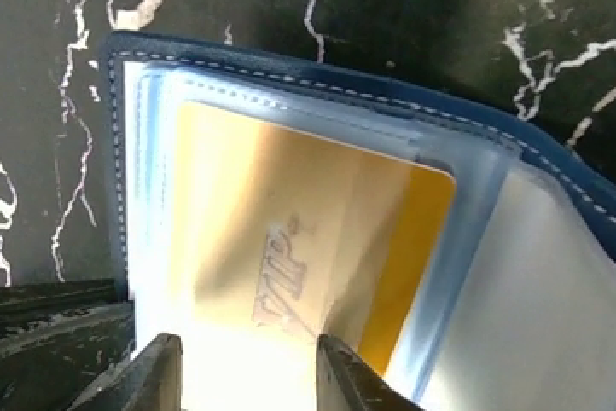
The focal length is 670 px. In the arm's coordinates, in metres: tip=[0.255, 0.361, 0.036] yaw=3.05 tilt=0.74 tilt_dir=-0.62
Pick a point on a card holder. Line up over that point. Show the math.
Card holder: pixel (488, 306)
Spot straight below the gripper: (271, 337)
Offset right in the picture ≈ 0.044 m
Offset up in the picture ≈ 0.022 m
Picture right, in the arm's axes = (cos(yaw), sin(yaw)) = (cos(3.05), sin(3.05)) = (-0.996, 0.091)
Picture up, in the arm's axes = (-sin(yaw), cos(yaw)) = (-0.091, -0.996)
Move = offset right × picture right + offset up × picture up = 0.044 × (-0.996, 0.091) + 0.022 × (-0.091, -0.996) = (-0.046, -0.018) m
Target = tip + move = (0.255, 0.361) + (-0.046, -0.018) = (0.209, 0.343) m
Distance to move = √((-0.046)² + (-0.018)²) = 0.049 m
Lined up already (within 0.02 m)? 0.049 ≥ 0.02, so no
